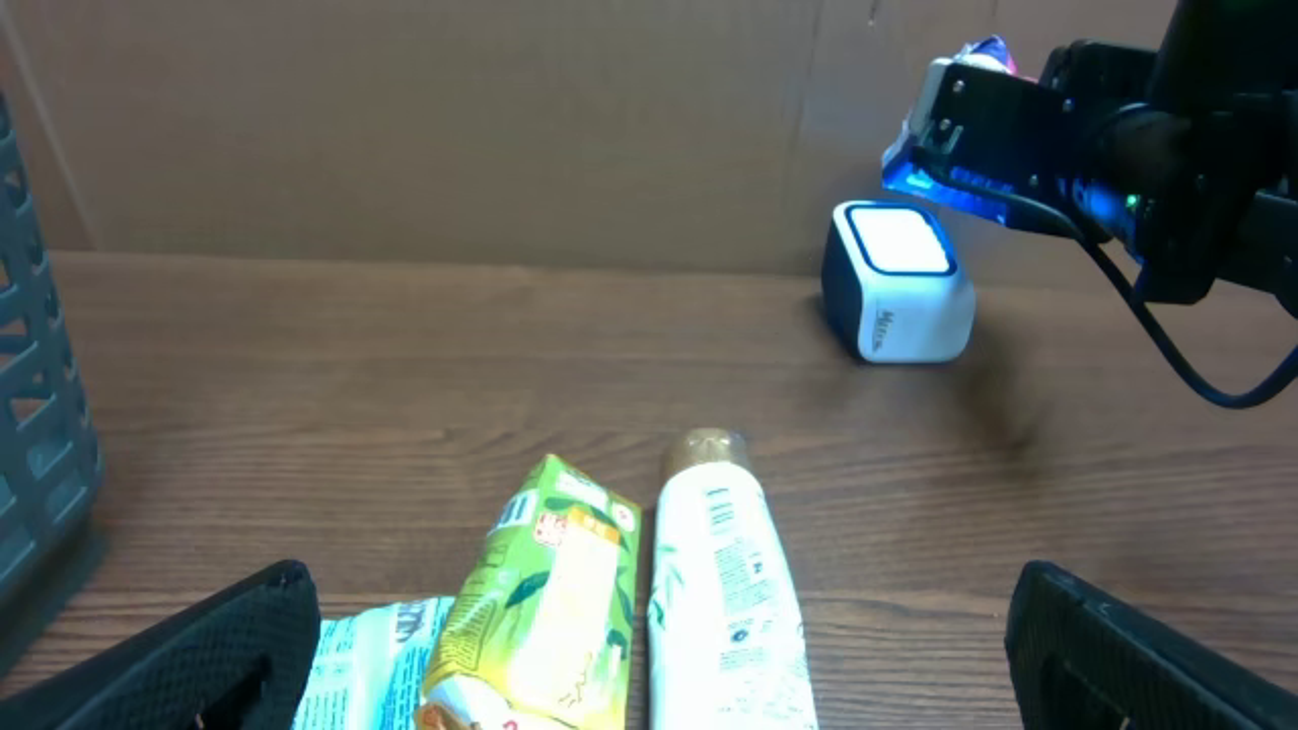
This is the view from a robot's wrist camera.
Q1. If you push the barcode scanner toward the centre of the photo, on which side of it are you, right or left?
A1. right

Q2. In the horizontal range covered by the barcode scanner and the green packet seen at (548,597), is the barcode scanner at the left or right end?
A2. right

